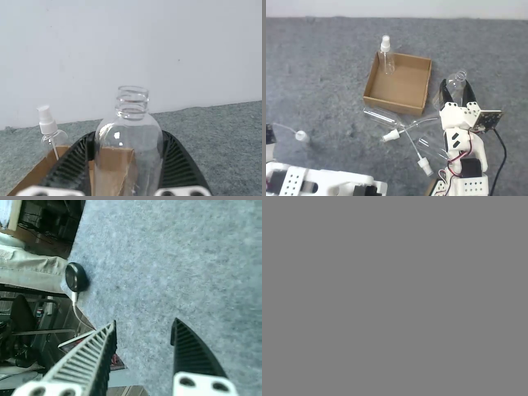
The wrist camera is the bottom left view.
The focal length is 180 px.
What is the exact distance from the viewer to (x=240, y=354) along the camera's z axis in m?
0.14

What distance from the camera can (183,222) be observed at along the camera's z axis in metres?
0.18

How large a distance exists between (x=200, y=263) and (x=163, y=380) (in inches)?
4.56

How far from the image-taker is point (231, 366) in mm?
145

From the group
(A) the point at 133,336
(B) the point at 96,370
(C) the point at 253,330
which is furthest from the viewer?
(A) the point at 133,336

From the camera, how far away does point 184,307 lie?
17.0 cm

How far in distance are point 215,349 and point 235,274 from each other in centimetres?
6.3

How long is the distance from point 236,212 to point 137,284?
0.11 m

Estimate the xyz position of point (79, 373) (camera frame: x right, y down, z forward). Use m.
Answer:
(-0.023, 0.033, 0.084)

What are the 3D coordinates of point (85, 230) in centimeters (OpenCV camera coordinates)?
(-6.5, -10.2, 26.9)

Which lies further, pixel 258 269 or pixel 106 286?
pixel 106 286

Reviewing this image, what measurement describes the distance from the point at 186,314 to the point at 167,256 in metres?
0.06

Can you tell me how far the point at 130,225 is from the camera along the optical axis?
8.52 inches

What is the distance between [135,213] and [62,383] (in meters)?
0.20

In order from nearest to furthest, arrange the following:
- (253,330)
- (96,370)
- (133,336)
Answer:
1. (96,370)
2. (253,330)
3. (133,336)

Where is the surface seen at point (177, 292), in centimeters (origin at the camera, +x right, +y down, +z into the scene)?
(4.4, -0.7, 17.6)

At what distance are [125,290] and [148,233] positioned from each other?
6.8 cm

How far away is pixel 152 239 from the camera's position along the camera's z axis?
0.644 ft

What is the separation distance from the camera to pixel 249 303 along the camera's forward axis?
13.9cm

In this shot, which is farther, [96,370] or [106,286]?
[106,286]

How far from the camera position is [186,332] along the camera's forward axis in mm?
110

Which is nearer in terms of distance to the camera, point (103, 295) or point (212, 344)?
point (212, 344)

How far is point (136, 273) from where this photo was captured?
8.16 inches
